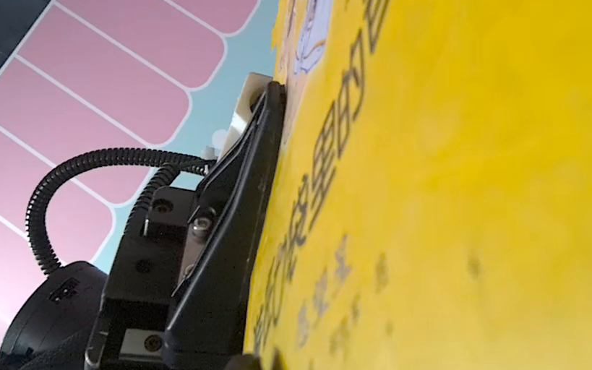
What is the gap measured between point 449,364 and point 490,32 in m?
0.032

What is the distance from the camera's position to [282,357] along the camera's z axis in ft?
0.324

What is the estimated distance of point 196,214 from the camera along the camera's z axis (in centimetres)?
19.5

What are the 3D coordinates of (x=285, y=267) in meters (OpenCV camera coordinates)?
(-0.001, 0.016, 0.108)

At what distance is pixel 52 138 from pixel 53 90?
0.250 feet

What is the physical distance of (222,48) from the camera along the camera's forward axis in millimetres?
826

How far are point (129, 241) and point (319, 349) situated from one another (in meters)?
0.132

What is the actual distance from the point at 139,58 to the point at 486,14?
86.7 cm

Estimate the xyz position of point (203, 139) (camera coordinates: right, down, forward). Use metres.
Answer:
(-0.147, -0.075, 0.820)

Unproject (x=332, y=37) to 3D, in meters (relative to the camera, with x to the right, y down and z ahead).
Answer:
(0.008, -0.028, 0.094)

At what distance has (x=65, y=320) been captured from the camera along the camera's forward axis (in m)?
0.247

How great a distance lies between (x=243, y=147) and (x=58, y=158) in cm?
76.5

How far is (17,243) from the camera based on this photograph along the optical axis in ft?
2.764

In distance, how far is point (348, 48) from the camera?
0.081 meters

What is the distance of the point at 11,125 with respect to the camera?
2.815ft

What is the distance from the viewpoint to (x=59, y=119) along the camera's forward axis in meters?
0.850

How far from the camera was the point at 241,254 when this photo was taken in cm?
15.8
